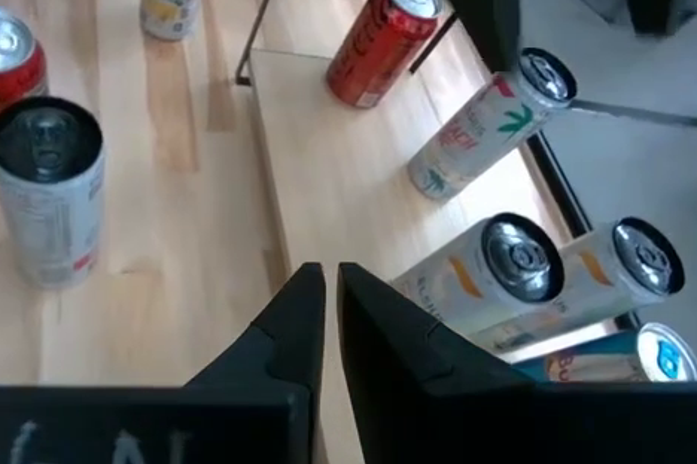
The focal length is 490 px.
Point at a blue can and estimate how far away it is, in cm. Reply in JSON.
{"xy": [645, 354], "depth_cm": 29.1}
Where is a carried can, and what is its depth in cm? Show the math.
Location: (396, 21)
Edges: (357, 21), (410, 62)
Span in the image = √((410 - 357)² + (62 - 21)²) = 67 px
True span ≈ 6.0 cm
Distance = focal length × true span / span in the image = 490 × 6.0 / 67 = 43.9 cm
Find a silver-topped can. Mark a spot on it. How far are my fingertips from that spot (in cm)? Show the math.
Where the fingertips would meet: at (340, 287), depth ≈ 10.9 cm
Silver-topped can: at (490, 280), depth ≈ 25.5 cm
Forward = object depth - fingertip depth = 25.5 - 10.9 = 14.6 cm
Right of the fingertips ≈ 9.3 cm
Down from the fingertips ≈ 2.2 cm
Straight-line distance = √(forward² + right² + down²) = √(14.6² + 9.3² + 2.2²) = 17.4 cm
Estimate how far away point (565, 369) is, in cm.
33.2
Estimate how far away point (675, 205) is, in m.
2.185
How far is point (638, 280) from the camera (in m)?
0.290
